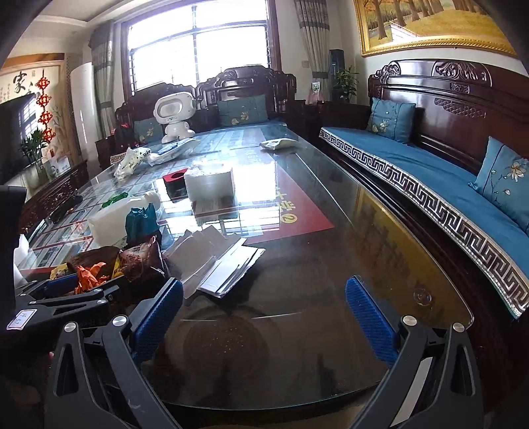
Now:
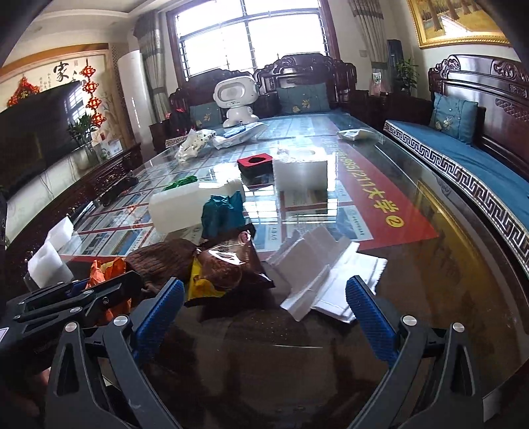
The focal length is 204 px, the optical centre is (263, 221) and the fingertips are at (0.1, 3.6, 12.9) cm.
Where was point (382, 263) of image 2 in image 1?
[260, 252]
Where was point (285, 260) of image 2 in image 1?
[175, 253]
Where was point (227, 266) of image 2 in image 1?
[134, 261]
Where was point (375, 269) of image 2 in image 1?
[252, 256]
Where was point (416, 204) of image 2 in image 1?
[317, 202]
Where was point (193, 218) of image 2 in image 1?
[122, 229]
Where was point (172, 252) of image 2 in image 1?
[101, 255]
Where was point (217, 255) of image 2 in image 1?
[129, 254]
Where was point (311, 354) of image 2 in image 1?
[197, 324]
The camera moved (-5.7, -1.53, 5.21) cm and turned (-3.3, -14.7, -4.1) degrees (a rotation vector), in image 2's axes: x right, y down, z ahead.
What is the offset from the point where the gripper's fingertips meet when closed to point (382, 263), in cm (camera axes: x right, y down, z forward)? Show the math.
Same point in image 1: (260, 252)
Lens distortion: too large to triangulate
Estimated depth ~ 15.7 cm
Right of the camera ~ 10.7 cm
Down from the camera ~ 3.8 cm
From the fingertips = (right, down, depth) - fingertips = (10.7, 3.8, 15.7) - (0.1, 3.6, 12.9) = (10.6, 0.2, 2.8) cm
Would the fingertips close on that exact spot? no
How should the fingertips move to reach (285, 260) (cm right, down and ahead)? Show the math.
Same point in image 1: (175, 253)
Lens distortion: too large to triangulate
Estimated depth ~ 16.2 cm
Right of the camera = (x - centre x) * depth / focal length = (285 - 263) * 16.2 / 204 = 1.7 cm
Down from the camera = (y - centre y) * depth / focal length = (260 - 221) * 16.2 / 204 = 3.1 cm
From the fingertips = (right, down, depth) - fingertips = (1.7, 3.1, 16.2) - (0.1, 3.6, 12.9) = (1.6, -0.5, 3.3) cm
Would the fingertips close on that exact spot? no
